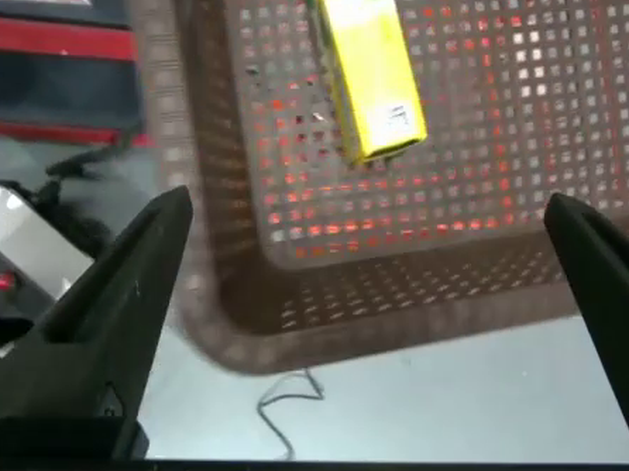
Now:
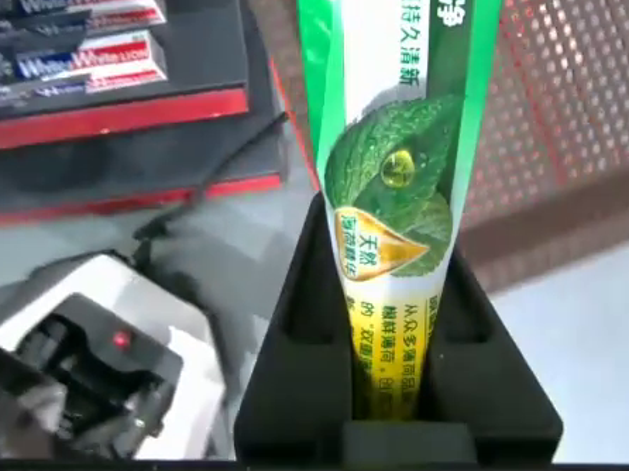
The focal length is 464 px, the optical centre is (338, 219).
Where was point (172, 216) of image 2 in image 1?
[93, 158]
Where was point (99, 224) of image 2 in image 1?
[12, 150]
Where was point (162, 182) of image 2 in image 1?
[88, 119]
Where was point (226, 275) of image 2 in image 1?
hidden
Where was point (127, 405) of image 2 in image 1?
out of view
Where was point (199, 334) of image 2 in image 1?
hidden
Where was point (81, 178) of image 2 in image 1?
out of view
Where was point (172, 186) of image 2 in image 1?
[99, 126]
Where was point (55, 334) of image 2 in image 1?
out of view
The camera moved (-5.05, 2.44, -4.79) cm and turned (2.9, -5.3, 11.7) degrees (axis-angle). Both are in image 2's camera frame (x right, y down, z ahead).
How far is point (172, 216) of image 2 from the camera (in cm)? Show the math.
In image 1: (93, 158)
Lens distortion: small
Without the rotation = (93, 158) rotated by (-2.9, 5.3, -11.7) degrees = (141, 228)
Parallax in x = 141 − 172 = -31 px
Pixels from centre = 141 − 338 = -197 px
Depth = (focal length × move right − pixels from centre × move ahead) / parallax = (464 × (-5.05) − (-197) × (-4.79)) / (-31) = (-2343.2 − 943.63) / (-31) = -3286.83 / (-31) = 106.0 cm
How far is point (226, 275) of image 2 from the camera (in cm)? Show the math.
In image 1: hidden, so can't triangulate
Depth ≈ 109.6 cm
